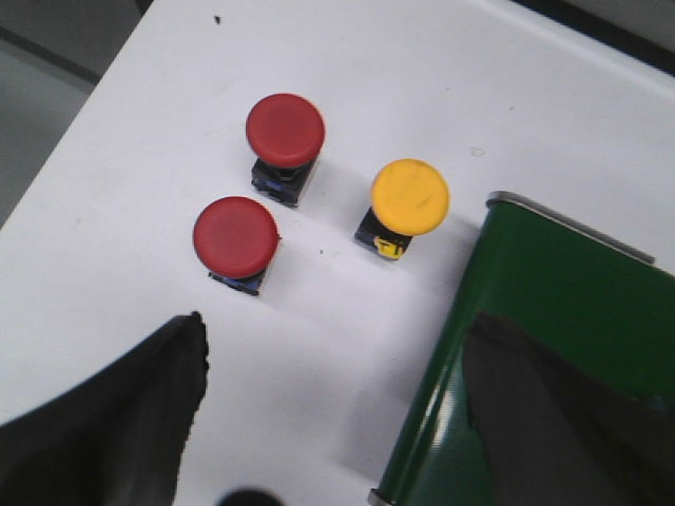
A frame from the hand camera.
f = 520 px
Input: Work out whether point (79, 349) or point (546, 115) is the more distant one.
a. point (79, 349)
b. point (546, 115)
Output: b.
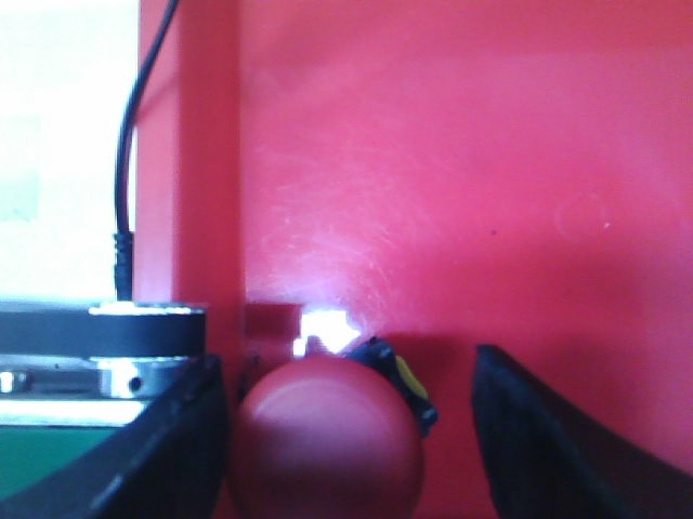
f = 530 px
Input: Work out whether point (184, 257) or point (22, 216) is the more distant one.
a. point (184, 257)
b. point (22, 216)
Output: b.
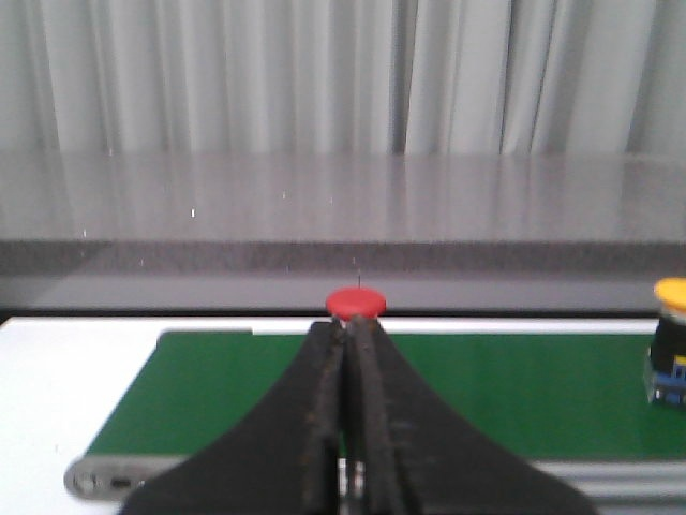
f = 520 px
Input: Work out whether point (288, 231) or point (41, 70) is the more distant one.
a. point (41, 70)
b. point (288, 231)
Output: a.
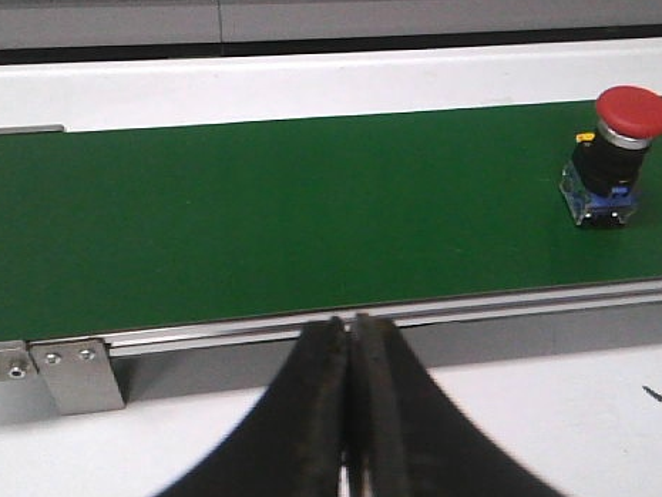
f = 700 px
Input: Work out whether point (181, 417) or point (582, 96) is the more distant one.
a. point (181, 417)
b. point (582, 96)
Output: b.
